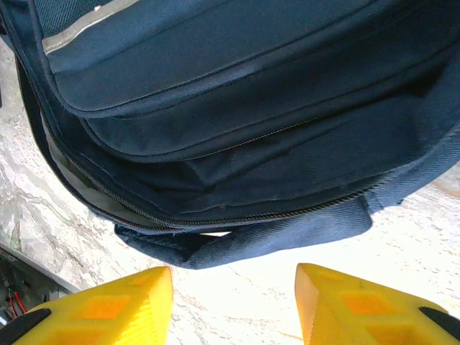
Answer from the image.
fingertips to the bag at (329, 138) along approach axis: 0.060m
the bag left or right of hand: right
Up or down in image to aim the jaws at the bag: up
